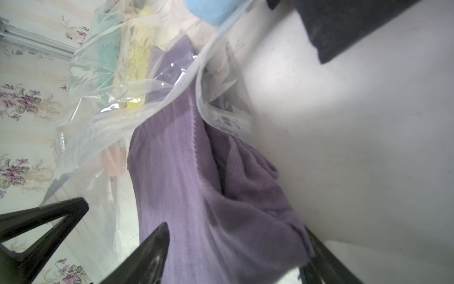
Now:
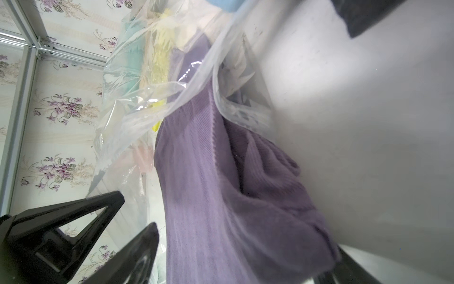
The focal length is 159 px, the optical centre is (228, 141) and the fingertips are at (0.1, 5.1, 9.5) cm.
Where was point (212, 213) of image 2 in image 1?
[191, 218]
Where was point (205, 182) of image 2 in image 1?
[185, 186]
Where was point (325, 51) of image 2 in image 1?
[300, 71]
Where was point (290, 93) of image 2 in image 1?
[268, 105]
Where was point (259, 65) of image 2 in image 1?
[241, 73]
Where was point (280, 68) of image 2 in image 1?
[260, 82]
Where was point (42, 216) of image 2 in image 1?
out of view
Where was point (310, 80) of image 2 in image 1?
[287, 95]
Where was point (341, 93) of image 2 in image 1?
[313, 109]
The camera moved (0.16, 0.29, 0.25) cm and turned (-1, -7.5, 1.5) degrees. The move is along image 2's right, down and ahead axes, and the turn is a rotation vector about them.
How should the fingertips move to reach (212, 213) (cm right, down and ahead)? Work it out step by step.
In image 1: (191, 218)
Lens distortion: small
Without the rotation = (191, 218) rotated by (1, 7.5, -1.5) degrees = (215, 214)
Shift in x = 215 − 212 = 3 px, too small to triangulate
Estimated depth ≈ 10.7 cm
Right of the camera ≈ -1.1 cm
Down from the camera ≈ 4.6 cm
Offset = (right, down, depth) − fingertips = (-1.1, 4.6, 10.7) − (0.1, 5.1, 9.5) = (-1.2, -0.5, 1.2) cm
Between the fingers? maybe
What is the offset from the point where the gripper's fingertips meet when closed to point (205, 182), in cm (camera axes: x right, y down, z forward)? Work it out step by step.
In image 1: (185, 186)
Lens distortion: small
Without the rotation = (185, 186) rotated by (1, 7.5, -1.5) degrees = (208, 183)
Shift in x = 208 − 205 = 3 px, too small to triangulate
Estimated depth ≈ 11.5 cm
Right of the camera ≈ -1.7 cm
Down from the camera ≈ 2.8 cm
Offset = (right, down, depth) − fingertips = (-1.7, 2.8, 11.5) − (0.1, 5.1, 9.5) = (-1.8, -2.3, 2.0) cm
Between the fingers? no
